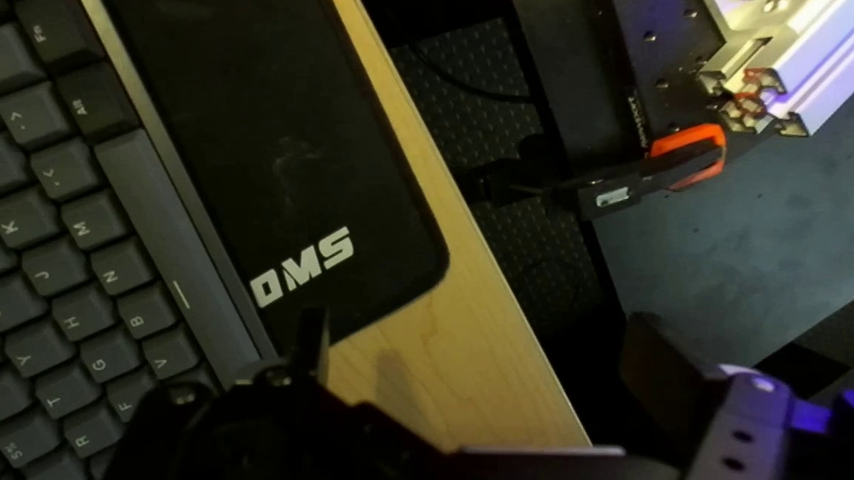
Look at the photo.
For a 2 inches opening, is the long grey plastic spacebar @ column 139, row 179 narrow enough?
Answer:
Yes
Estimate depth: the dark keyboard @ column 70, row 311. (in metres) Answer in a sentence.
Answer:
Relative to the camera, the dark keyboard @ column 70, row 311 sits at a depth of 0.190 metres.
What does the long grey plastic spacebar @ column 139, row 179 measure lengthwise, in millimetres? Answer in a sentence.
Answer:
In the real world, the longest dimension of the long grey plastic spacebar @ column 139, row 179 is about 97 millimetres.
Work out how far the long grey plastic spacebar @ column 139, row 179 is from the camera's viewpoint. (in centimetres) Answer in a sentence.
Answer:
Seen from the camera, the long grey plastic spacebar @ column 139, row 179 lies at a depth of 18.9 centimetres.
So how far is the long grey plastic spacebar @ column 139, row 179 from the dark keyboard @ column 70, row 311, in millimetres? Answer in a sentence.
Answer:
The straight-line distance between the long grey plastic spacebar @ column 139, row 179 and the dark keyboard @ column 70, row 311 is 52 millimetres.
